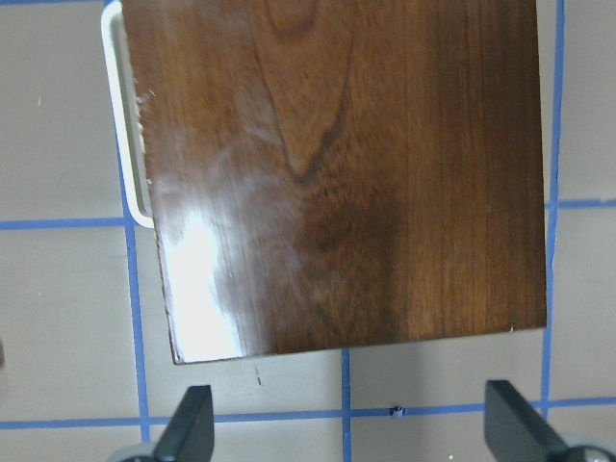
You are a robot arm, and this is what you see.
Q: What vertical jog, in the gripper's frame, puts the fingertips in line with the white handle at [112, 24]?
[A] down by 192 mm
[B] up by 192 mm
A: B
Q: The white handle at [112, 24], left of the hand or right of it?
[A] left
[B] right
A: A
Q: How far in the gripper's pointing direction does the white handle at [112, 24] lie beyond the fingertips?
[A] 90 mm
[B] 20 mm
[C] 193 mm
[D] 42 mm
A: C
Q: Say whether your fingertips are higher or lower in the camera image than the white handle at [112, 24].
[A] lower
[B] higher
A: A
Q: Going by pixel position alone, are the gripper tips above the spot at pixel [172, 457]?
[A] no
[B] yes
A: B
